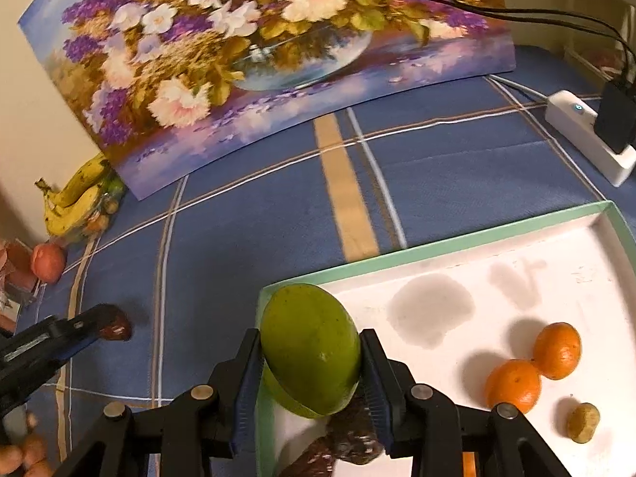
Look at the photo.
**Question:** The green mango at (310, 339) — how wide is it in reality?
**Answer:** roughly 3.5 centimeters

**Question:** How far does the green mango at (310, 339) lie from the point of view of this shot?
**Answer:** 9.7 centimeters from the camera.

